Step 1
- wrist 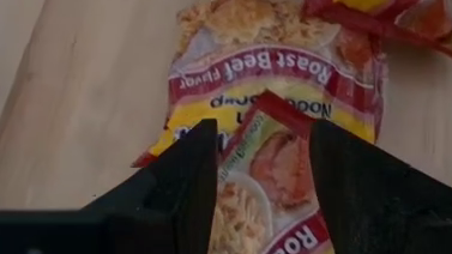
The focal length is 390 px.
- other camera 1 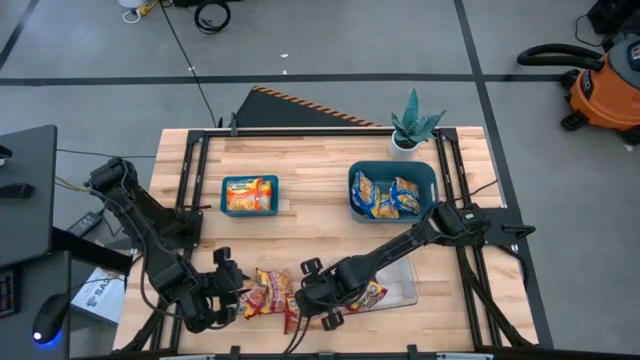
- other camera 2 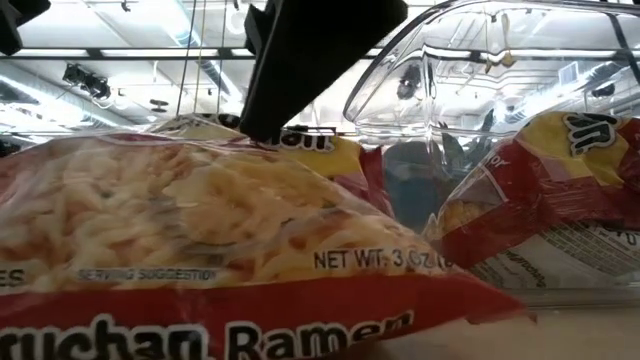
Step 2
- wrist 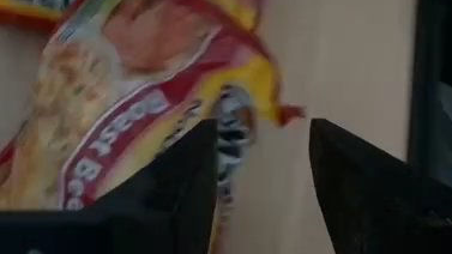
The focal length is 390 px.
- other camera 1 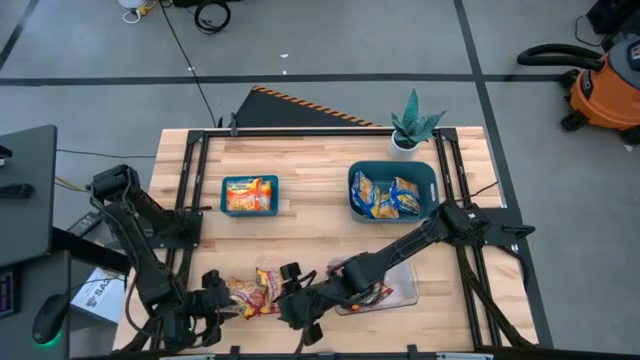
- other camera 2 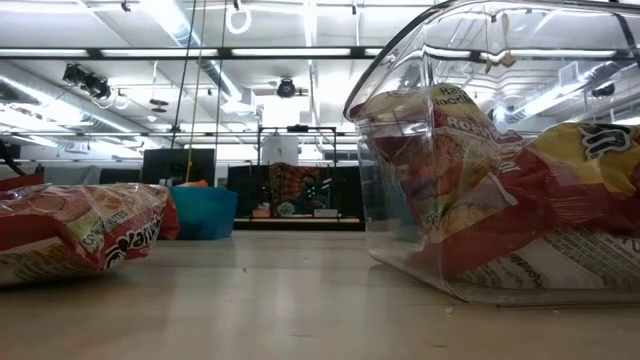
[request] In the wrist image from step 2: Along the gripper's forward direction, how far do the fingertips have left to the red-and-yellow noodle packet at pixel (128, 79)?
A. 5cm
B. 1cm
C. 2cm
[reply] A
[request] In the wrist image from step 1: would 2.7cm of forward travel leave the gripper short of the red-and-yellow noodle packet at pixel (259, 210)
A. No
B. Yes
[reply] B
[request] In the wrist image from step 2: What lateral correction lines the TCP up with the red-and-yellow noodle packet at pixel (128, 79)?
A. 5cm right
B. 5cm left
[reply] B
